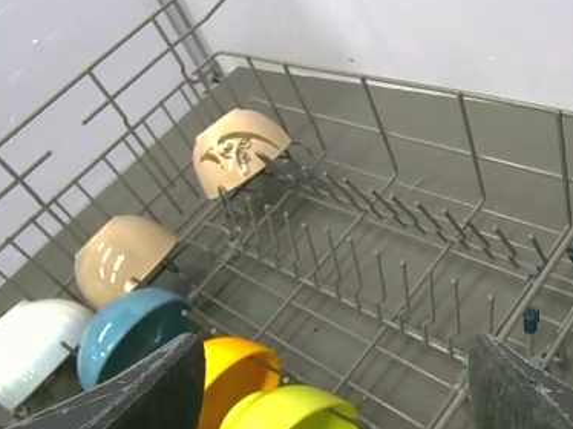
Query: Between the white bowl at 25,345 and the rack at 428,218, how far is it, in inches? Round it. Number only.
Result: 15
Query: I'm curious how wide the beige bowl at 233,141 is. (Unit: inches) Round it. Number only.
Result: 4
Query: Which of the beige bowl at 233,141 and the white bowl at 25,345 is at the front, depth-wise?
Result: white bowl
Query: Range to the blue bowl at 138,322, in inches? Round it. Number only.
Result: 20
